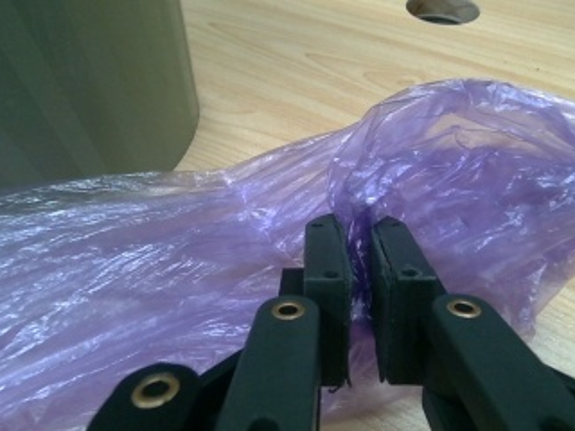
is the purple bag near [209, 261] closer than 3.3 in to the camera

No

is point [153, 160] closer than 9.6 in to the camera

Yes

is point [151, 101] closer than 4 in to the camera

No

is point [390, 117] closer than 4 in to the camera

No

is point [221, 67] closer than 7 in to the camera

No

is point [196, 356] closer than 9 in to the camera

Yes

